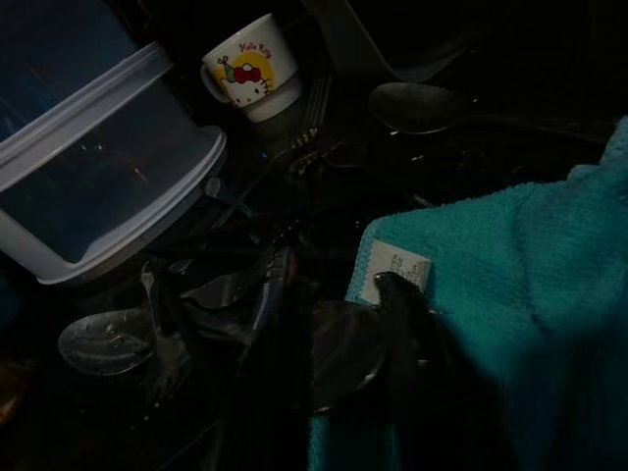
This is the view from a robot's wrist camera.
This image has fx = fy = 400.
The longest side of the metal spoon bowl is approximately 62 mm.
Looking through the camera, the teal terry cloth is about 89 mm away.
Between the white care label and the white cartoon-print ceramic mug, the one that comes first in depth is the white care label.
In camera coordinates, the metal spoon bowl has a depth of 241 mm.
